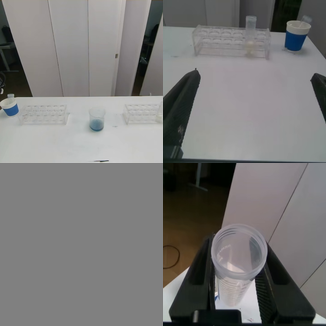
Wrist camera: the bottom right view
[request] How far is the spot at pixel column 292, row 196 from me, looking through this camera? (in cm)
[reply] 98.8
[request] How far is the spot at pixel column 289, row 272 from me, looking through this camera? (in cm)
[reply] 127.9
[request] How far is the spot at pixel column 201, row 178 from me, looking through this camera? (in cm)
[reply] 322.9
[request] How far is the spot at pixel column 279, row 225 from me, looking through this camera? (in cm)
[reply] 111.5
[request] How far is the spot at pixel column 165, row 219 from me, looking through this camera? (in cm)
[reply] 189.1
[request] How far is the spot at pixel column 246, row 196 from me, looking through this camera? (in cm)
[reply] 100.9
